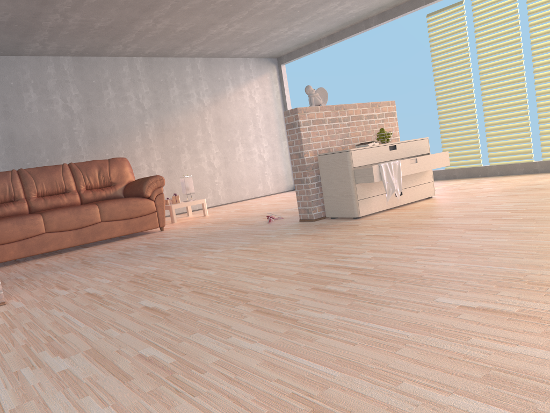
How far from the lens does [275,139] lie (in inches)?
346

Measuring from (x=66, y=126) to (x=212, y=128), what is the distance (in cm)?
231

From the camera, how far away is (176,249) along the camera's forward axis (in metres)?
4.02

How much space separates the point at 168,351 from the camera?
171cm

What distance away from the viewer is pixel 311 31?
7.32 meters

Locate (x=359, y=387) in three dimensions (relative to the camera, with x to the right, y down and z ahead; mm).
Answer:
(220, 471, 1237)

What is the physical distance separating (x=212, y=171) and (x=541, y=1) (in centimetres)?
510

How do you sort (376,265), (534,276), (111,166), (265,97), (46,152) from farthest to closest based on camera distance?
(265,97)
(46,152)
(111,166)
(376,265)
(534,276)

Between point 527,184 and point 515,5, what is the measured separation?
7.24 ft

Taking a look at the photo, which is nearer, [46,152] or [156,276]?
[156,276]

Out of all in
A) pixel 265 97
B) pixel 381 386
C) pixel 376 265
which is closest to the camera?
pixel 381 386

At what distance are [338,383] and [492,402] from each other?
1.24 feet

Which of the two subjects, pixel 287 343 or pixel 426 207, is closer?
pixel 287 343

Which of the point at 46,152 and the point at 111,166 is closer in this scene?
the point at 111,166

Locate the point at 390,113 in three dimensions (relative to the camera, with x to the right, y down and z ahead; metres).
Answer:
(1.25, -1.00, 5.13)

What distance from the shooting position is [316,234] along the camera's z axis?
372 centimetres

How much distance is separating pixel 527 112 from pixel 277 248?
3917 millimetres

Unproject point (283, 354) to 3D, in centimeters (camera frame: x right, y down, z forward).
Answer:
(3, 47, 153)

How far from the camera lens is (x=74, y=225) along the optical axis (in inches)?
195

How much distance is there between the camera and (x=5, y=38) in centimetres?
551

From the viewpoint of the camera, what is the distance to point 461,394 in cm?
113

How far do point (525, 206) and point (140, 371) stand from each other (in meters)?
3.04

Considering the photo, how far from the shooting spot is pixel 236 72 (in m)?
8.29
